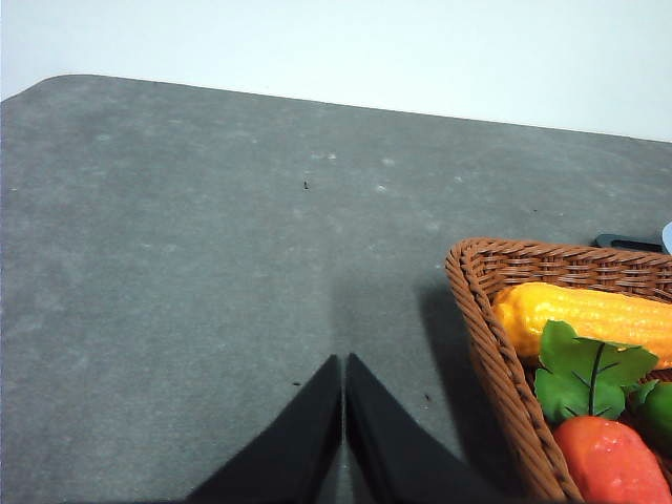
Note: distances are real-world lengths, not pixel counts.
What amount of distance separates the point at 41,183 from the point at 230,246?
181mm

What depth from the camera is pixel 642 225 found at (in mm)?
507

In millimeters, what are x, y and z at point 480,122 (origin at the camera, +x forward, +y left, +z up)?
(745, -204, 201)

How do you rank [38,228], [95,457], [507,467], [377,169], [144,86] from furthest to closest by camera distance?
[144,86] → [377,169] → [38,228] → [507,467] → [95,457]

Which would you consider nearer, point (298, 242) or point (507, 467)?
point (507, 467)

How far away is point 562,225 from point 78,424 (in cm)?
44.0

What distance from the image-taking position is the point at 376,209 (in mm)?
456

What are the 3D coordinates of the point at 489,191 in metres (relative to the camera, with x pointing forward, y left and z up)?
(0.528, -0.155, 0.066)

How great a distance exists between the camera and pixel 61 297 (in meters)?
0.30

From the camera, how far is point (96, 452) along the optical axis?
0.721 feet

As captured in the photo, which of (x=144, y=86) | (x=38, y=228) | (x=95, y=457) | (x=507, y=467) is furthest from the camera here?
(x=144, y=86)

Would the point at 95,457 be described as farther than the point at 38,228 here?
No

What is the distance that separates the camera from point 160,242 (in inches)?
14.28

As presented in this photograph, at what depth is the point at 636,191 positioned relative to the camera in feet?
1.92

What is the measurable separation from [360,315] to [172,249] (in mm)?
150

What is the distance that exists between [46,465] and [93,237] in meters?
0.19

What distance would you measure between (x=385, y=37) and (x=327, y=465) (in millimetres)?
680

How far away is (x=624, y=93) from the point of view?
0.74m

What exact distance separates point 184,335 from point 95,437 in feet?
0.24

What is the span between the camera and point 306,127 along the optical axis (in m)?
0.62

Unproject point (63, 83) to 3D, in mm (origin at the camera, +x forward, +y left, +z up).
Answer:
(631, 376, 221)

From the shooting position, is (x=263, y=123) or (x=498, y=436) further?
(x=263, y=123)

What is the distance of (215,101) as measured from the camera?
65.5 centimetres
